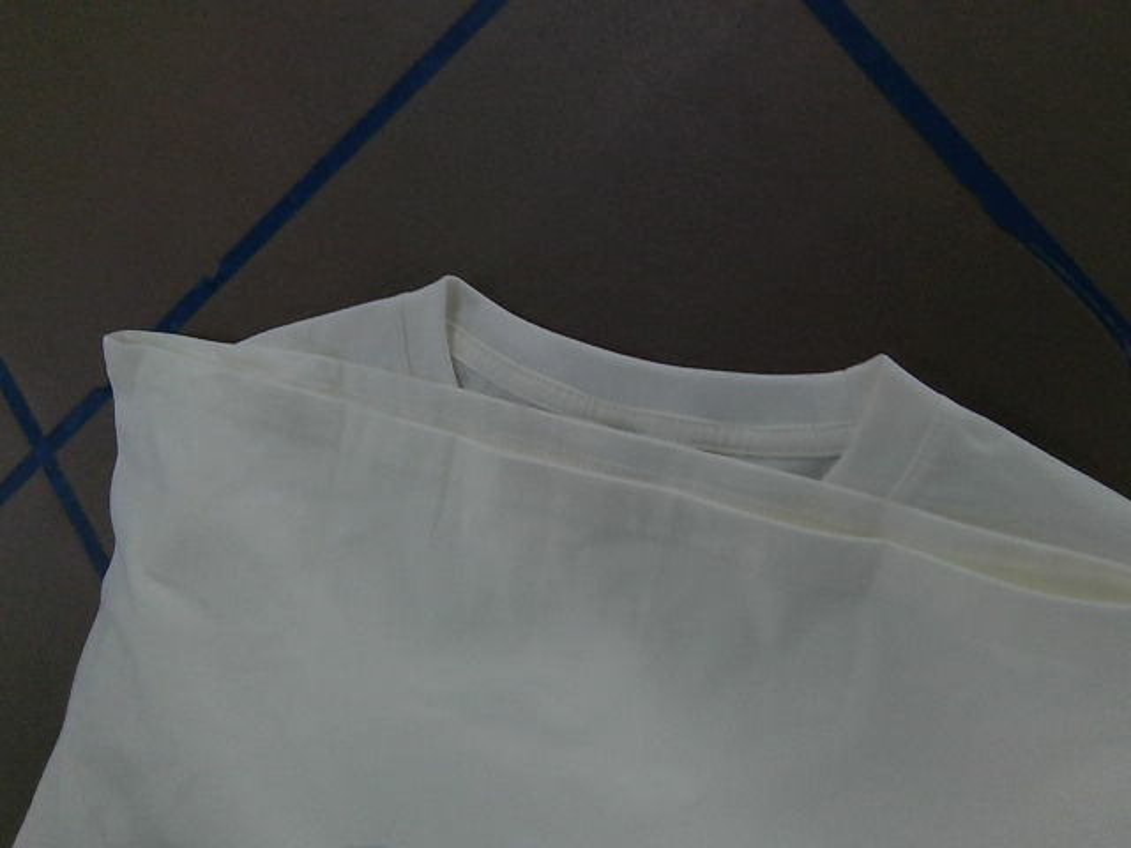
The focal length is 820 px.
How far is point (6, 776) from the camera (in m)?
0.406
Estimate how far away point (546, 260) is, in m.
0.319
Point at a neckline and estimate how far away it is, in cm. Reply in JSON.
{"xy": [866, 416], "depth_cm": 28.0}
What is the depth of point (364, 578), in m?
0.339
